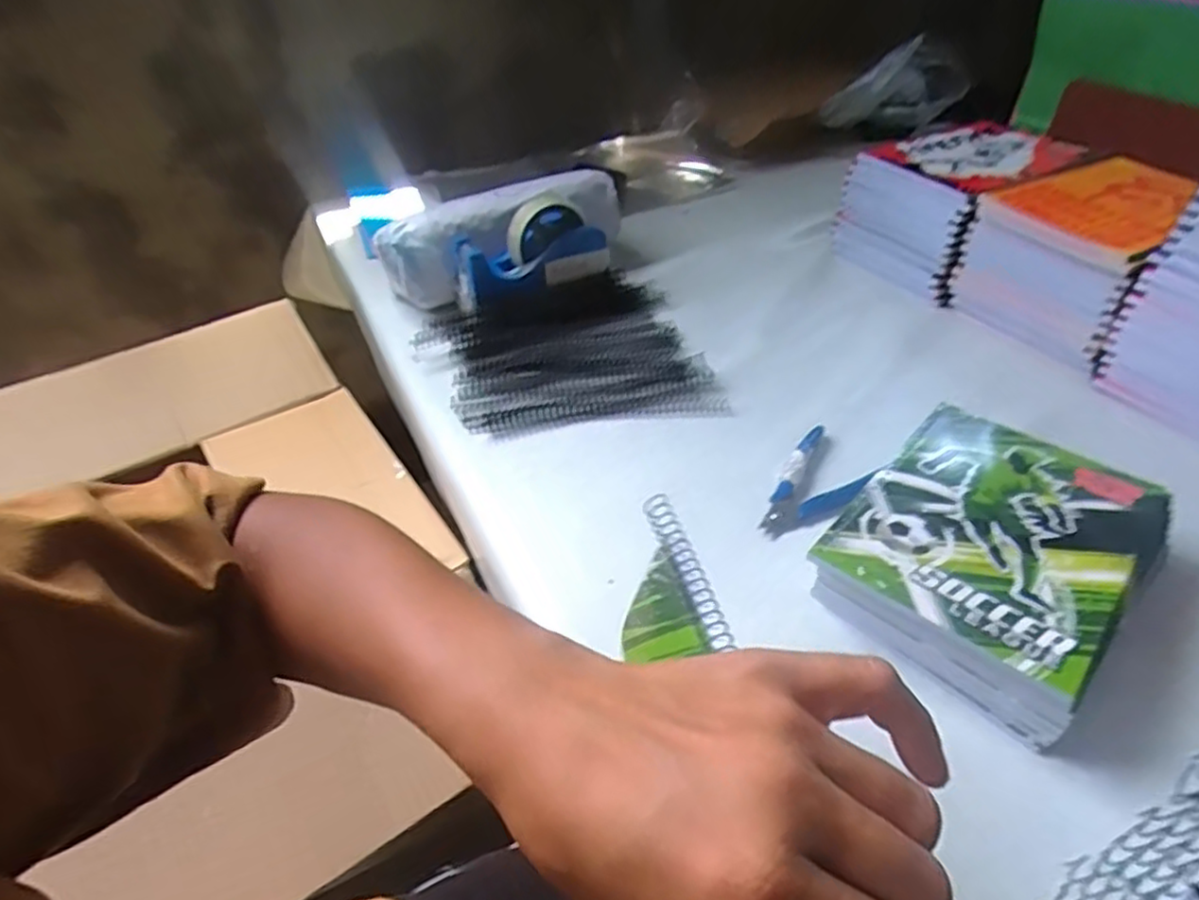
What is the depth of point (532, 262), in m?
0.700
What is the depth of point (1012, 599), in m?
0.425
